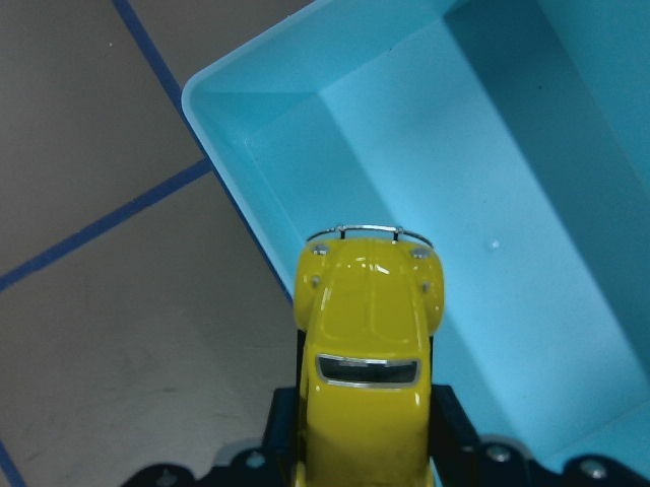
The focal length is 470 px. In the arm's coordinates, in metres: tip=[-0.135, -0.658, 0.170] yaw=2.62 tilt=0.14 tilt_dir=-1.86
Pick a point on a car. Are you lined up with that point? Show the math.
Car: pixel (366, 355)
Going straight down, the gripper lands at: (363, 416)
Gap right in the image ≈ 0.000 m
Gap up in the image ≈ 0.026 m
Image right, in the arm's axes = (cos(yaw), sin(yaw)) = (cos(2.62), sin(2.62)) = (-0.867, 0.498)
Image up, in the arm's axes = (-sin(yaw), cos(yaw)) = (-0.498, -0.867)
Move = gap right × image right + gap up × image up = 0.000 × (-0.867, 0.498) + 0.026 × (-0.498, -0.867) = (-0.013, -0.023) m
New position = tip + move = (-0.135, -0.658) + (-0.013, -0.023) = (-0.148, -0.681) m
Distance to move = √((-0.013)² + (-0.023)²) = 0.026 m
Lined up (within 0.02 m)? 0.026 ≥ 0.02, so no
